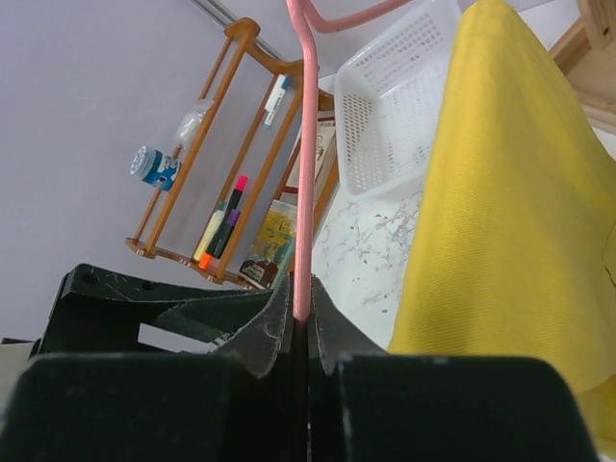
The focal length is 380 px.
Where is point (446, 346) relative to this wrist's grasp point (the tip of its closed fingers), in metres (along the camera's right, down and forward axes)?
(0.063, 0.029, 0.014)

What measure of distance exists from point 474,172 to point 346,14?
737mm

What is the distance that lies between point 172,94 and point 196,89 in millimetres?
62

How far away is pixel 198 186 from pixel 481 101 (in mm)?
779

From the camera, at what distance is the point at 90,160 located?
74.7 centimetres

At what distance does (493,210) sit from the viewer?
0.183 m

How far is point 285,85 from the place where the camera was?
2.690ft

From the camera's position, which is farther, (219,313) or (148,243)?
(148,243)

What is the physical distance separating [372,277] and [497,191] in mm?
501

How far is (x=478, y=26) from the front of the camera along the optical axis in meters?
0.225

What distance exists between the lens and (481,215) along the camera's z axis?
0.592ft

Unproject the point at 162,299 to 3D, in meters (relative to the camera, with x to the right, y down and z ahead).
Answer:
(-0.085, 0.041, 0.223)

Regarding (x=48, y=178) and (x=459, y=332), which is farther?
(x=48, y=178)

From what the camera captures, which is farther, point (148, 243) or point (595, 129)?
point (148, 243)

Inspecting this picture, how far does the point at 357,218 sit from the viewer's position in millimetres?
752

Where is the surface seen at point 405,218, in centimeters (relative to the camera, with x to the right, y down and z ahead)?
(17.8, -2.3, 67.1)

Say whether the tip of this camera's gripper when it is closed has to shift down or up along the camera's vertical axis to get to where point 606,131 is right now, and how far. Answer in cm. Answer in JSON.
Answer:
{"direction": "up", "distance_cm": 15.2}

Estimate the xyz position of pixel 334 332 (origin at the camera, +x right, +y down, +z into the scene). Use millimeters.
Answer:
(7, 24, 89)

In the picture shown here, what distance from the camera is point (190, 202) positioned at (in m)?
0.888

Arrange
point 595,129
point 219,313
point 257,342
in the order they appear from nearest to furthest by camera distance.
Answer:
point 257,342 < point 219,313 < point 595,129

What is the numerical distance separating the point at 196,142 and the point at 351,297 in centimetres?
40.5

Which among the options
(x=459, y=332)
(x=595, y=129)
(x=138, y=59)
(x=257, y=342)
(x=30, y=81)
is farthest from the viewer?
(x=138, y=59)

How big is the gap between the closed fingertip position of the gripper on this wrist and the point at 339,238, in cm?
62.6

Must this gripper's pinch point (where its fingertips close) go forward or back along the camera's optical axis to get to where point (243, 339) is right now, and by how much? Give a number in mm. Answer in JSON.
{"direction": "back", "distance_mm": 64}

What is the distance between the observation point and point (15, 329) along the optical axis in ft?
2.268

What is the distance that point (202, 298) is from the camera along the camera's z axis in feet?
0.744

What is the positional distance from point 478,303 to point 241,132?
86.6 cm
